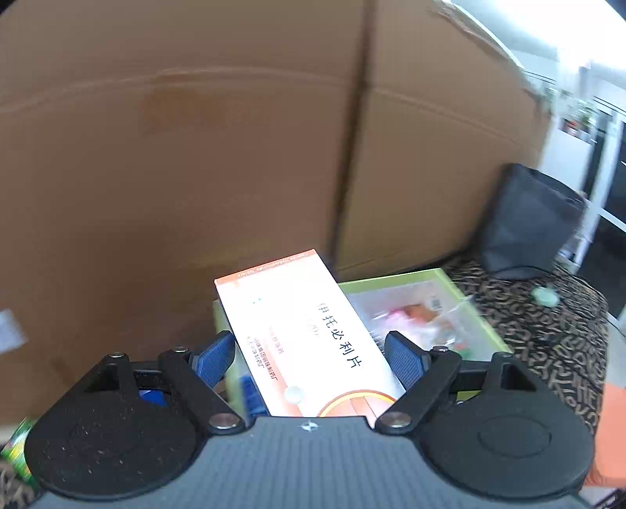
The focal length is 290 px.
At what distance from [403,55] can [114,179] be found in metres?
0.308

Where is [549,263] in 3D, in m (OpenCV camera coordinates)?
(0.549, -0.002, 0.520)

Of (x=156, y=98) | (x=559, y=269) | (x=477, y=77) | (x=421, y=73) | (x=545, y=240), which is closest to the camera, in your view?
(x=156, y=98)

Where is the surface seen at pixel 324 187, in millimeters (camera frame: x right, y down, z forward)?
(8, -79, 290)

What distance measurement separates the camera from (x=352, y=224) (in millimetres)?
342

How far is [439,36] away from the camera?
0.846ft

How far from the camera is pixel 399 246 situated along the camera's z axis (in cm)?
43.1

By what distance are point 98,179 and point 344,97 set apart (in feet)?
0.741

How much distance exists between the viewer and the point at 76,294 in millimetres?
173

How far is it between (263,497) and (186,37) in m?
0.237

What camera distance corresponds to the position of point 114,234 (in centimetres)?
17.9

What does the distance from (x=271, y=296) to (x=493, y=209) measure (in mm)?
623

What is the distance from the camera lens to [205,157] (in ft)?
0.658

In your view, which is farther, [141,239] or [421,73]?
[421,73]

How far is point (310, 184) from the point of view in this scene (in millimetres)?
277

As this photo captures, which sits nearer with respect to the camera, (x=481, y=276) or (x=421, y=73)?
(x=421, y=73)

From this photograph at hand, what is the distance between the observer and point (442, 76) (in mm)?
297

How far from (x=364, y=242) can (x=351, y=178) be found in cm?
9.8

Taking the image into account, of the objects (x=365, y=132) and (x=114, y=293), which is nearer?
(x=114, y=293)

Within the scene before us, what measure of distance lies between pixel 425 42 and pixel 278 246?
0.303 meters

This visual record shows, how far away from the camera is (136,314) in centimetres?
21.9

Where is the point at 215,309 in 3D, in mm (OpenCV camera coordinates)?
(-100, 45, 273)

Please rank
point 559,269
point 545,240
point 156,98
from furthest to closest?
point 559,269, point 545,240, point 156,98
